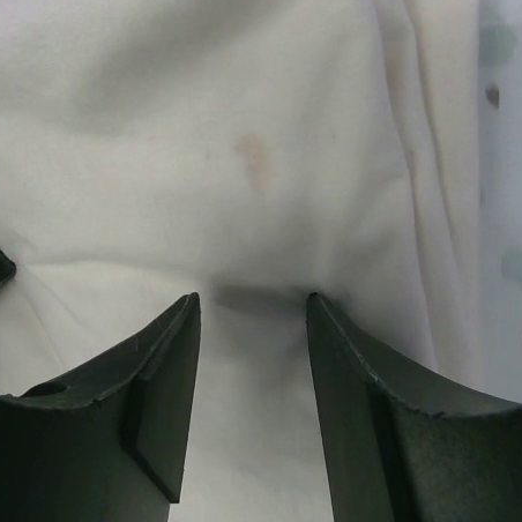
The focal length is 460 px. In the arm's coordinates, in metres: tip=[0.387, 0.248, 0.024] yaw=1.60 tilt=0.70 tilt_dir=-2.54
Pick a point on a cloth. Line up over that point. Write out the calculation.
Cloth: at (159, 134)
Where the gripper would land: (256, 303)
Offset right in the image ~ -0.033 m
Offset up in the image ~ 0.054 m
Image right, in the arm's axes = (cos(yaw), sin(yaw)) = (cos(1.60), sin(1.60)) = (-0.029, 1.000)
Image up, in the arm's axes = (-sin(yaw), cos(yaw)) = (-1.000, -0.029)
Move = offset right * image right + offset up * image up = -0.033 * (-0.029, 1.000) + 0.054 * (-1.000, -0.029) = (-0.053, -0.035) m
Target = tip + move = (0.387, 0.248) + (-0.053, -0.035) = (0.334, 0.213) m
Distance to move = sqrt((-0.053)**2 + (-0.035)**2) = 0.064 m
Lined up to begin with (within 0.02 m)? 0.064 >= 0.02, so no
